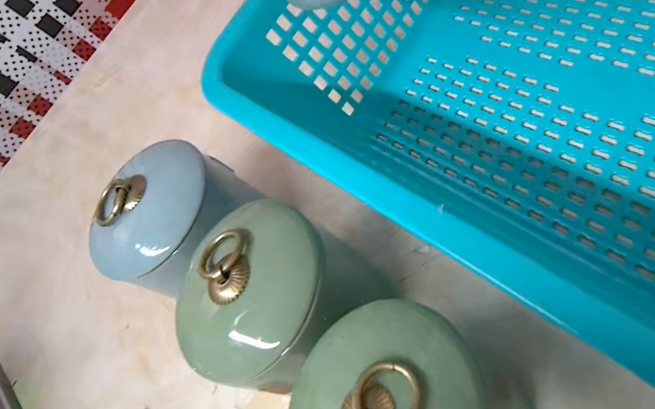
1. Compared with the spot at (624, 315), is the spot at (348, 63) closer to the camera? Answer yes or no.
No
2. closer to camera: the spot at (613, 219) or the spot at (162, 63)? Answer in a sentence.
Between the spot at (613, 219) and the spot at (162, 63), the one that comes first in depth is the spot at (613, 219).
3. what depth is the spot at (329, 55) at
Answer in a sentence.
The photo places the spot at (329, 55) at a depth of 33.6 cm.
4. What depth does the camera see the spot at (612, 162) at? Answer in a sentence.
The camera sees the spot at (612, 162) at a depth of 25.6 cm.
5. Tell me how far it is between the spot at (348, 63) and the spot at (243, 117). Answer in a sentence.
Measured point to point, the spot at (348, 63) and the spot at (243, 117) are 10.7 cm apart.
